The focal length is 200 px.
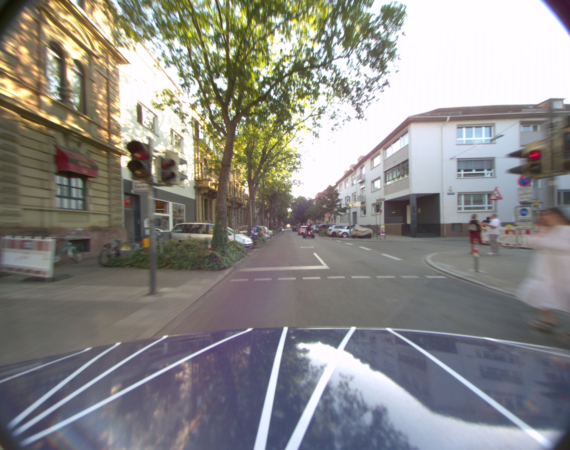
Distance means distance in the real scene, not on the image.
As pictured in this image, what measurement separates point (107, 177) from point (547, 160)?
1464cm

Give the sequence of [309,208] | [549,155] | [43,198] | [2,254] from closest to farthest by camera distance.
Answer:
[549,155] → [2,254] → [43,198] → [309,208]

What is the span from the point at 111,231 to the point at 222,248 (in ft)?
19.8

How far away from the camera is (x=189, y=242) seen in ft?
33.0

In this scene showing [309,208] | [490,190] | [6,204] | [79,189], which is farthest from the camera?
[309,208]

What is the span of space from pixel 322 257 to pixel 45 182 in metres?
11.3

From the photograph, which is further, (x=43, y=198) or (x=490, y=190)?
(x=490, y=190)

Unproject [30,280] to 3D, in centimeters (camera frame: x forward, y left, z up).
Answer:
(513, 655, -135)

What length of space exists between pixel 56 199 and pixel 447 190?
25.5m

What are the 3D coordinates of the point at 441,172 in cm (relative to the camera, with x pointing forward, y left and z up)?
(1798, -1399, 495)

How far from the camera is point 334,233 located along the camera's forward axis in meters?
24.0

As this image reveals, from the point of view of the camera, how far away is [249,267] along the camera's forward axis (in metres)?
8.03

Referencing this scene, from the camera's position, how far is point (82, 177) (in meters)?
7.85

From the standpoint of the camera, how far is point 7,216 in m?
5.92

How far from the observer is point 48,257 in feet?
16.5

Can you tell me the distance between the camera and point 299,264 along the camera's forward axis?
28.3 ft

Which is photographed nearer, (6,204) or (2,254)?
(2,254)

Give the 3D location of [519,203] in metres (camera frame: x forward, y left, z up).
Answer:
(9.75, -11.38, 1.17)

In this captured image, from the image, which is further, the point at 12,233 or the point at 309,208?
the point at 309,208

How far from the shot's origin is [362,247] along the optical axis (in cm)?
1398

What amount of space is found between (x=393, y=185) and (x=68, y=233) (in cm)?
2488

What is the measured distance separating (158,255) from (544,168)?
10.9 meters

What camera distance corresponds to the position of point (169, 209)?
572 inches
